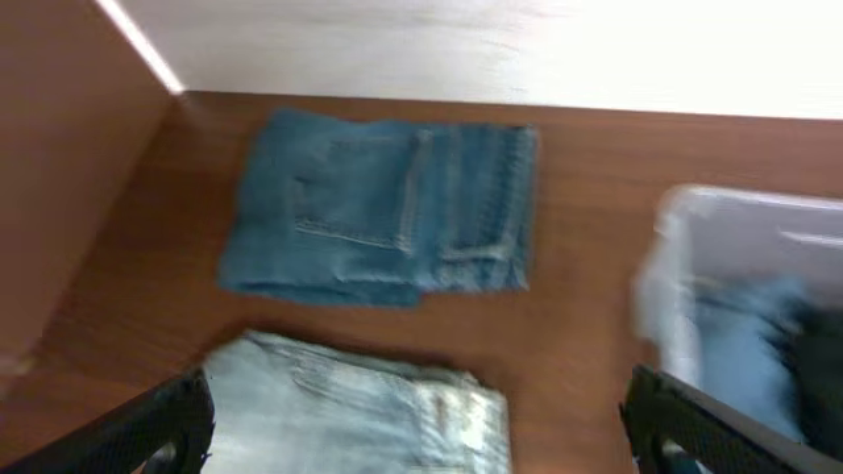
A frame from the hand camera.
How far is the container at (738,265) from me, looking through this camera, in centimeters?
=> 38.5 cm.
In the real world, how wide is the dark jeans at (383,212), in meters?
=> 0.217 m.
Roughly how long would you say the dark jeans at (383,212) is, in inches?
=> 13.0 in.
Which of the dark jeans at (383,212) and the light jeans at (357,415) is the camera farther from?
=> The dark jeans.
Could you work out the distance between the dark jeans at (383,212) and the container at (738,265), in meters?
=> 0.342 m.
